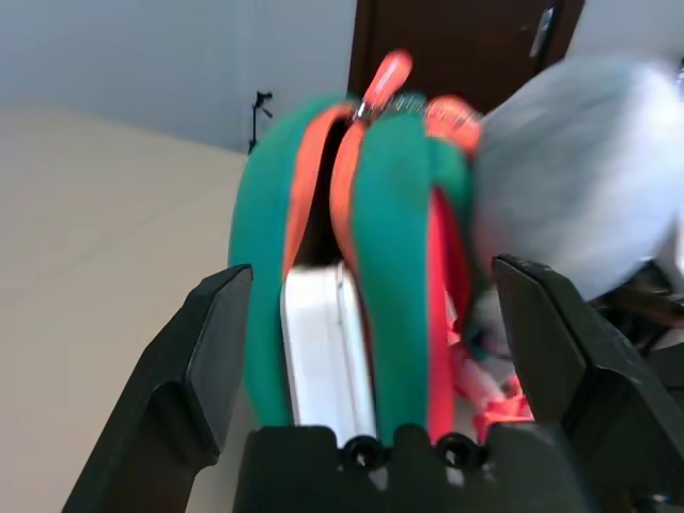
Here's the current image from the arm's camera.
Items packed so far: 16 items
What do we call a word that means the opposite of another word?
It is called an antonym.
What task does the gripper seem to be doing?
Handling an open green zippered case
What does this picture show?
It shows a black gripper around an open green case with orange zipper edging and a white object inside.
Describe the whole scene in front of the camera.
A green case with an orange zipper stands open between two black gripper fingers, with a white object inside it. A blurry grey rounded object and some red and pink items are to its right. Behind them are a pale surface, a light wall and a dark brown door.
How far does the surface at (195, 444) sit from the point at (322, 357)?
About 7.9 cm.
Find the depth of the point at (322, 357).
About 15.9 cm.
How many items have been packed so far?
16 items
